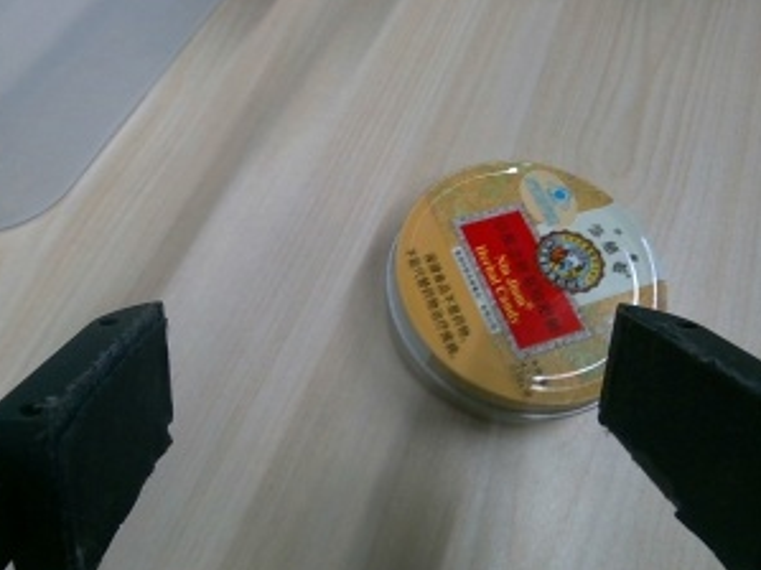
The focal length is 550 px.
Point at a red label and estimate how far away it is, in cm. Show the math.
Position in the image: (538, 314)
Endpoints: (491, 220), (552, 340)
Size in pixels = sqrt((552 - 491)^2 + (340 - 220)^2) = 135 px
Actual size ≈ 3.5 cm
Depth = focal length * actual size / size in pixels = 550 * 3.5 / 135 = 14.3 cm
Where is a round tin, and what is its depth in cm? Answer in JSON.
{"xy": [520, 258], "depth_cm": 14.3}
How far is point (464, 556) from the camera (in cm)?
13.4
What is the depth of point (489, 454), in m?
0.145
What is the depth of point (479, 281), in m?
0.139
